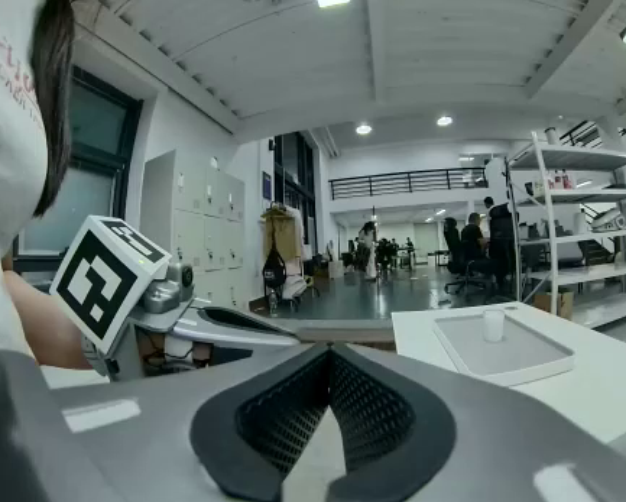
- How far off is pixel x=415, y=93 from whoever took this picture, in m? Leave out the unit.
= 1.80
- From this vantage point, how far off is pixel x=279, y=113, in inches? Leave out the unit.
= 91
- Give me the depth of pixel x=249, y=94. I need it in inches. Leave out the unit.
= 80
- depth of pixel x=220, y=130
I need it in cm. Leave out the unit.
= 226
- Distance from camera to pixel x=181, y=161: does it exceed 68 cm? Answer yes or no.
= yes
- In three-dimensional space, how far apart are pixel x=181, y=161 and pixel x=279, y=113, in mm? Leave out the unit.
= 1476
